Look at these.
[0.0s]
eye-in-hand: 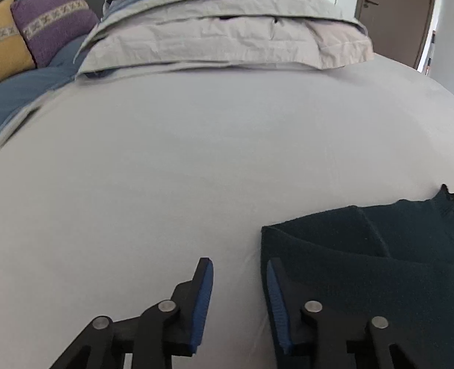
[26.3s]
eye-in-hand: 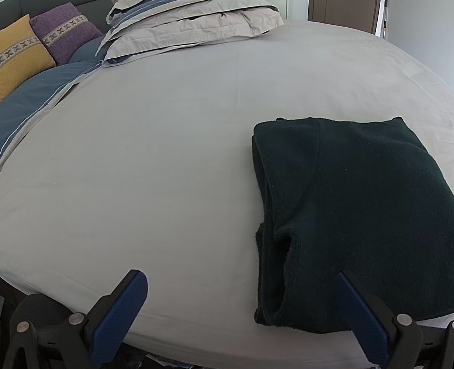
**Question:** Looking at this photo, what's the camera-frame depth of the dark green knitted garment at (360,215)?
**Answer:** 6.8 inches

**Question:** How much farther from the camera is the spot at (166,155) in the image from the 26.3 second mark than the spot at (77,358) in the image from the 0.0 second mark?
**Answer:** 10.2 inches

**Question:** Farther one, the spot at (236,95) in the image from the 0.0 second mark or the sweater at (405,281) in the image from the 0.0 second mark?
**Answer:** the spot at (236,95) in the image from the 0.0 second mark

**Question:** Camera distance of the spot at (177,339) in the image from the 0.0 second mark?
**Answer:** 2.5 inches

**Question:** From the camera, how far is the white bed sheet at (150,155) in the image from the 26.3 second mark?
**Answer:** 12.0 inches

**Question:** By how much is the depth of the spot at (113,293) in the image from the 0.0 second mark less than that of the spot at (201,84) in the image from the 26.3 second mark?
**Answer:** 12.4 inches

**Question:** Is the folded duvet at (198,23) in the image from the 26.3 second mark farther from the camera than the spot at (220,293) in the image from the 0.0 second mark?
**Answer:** yes

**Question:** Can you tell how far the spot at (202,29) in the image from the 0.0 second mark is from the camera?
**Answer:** 15.5 inches

